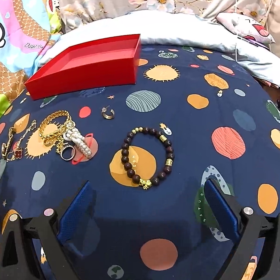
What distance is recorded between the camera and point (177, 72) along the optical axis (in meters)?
0.26

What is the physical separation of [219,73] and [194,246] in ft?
1.06

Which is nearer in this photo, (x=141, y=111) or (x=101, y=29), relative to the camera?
(x=141, y=111)

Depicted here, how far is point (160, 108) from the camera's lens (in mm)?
195

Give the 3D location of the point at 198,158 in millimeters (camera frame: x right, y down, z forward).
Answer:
(61, 20, 143)

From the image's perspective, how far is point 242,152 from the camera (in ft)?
0.46

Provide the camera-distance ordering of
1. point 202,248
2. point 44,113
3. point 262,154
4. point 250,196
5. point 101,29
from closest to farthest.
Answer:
point 202,248
point 250,196
point 262,154
point 44,113
point 101,29

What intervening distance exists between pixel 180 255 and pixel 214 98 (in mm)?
219

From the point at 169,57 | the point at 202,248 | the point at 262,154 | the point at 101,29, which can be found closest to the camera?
the point at 202,248

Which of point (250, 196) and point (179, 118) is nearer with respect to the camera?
point (250, 196)

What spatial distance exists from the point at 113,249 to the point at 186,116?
0.569ft

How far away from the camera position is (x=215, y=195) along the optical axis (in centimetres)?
8.7

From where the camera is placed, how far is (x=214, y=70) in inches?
10.75

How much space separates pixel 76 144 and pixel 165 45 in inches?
16.31

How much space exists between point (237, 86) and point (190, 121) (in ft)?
0.54

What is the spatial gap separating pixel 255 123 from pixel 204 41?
1.215 ft

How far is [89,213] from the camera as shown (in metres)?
0.12

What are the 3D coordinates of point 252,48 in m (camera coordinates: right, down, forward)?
(0.507, -0.432, 0.409)

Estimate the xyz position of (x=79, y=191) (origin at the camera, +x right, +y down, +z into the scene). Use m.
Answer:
(-0.045, 0.038, 0.096)

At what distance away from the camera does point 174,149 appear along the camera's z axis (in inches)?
6.01

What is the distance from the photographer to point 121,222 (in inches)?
4.34

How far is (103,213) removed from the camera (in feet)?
0.38

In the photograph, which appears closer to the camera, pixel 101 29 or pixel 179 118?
pixel 179 118
